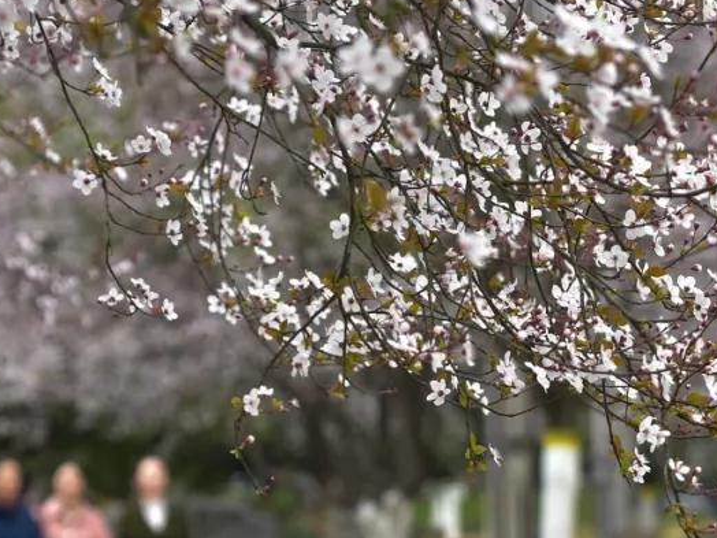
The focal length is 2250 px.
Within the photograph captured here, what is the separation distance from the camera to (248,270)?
18.7 ft

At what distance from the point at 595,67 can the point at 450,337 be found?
1.41 m

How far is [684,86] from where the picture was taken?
4656 millimetres

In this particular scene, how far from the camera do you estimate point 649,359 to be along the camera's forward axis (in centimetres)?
505

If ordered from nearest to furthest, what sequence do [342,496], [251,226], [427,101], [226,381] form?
[427,101] → [251,226] → [226,381] → [342,496]

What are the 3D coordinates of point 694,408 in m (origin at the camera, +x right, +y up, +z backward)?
(0.74, -0.31, -4.98)

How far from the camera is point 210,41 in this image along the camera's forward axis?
5397mm

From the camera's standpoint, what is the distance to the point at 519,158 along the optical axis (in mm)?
5035

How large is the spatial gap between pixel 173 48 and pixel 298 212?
1599 centimetres

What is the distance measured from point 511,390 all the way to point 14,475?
10.6 meters

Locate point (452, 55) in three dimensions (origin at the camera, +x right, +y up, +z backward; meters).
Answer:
(0.20, 0.46, -4.83)

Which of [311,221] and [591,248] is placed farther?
[311,221]

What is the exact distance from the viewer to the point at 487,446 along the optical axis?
214 inches

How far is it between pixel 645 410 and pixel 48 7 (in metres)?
2.00

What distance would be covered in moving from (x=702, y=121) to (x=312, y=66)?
88 centimetres

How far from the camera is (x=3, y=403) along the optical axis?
2923 centimetres

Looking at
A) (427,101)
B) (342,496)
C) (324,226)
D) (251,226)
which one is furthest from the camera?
(342,496)

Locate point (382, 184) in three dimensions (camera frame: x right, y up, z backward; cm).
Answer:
(6, 20, -530)

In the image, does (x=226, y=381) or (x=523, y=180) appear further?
(x=226, y=381)

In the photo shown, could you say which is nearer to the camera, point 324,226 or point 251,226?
point 251,226

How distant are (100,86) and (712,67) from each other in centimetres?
1449

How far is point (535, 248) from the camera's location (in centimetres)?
516

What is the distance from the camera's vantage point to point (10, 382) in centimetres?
2849
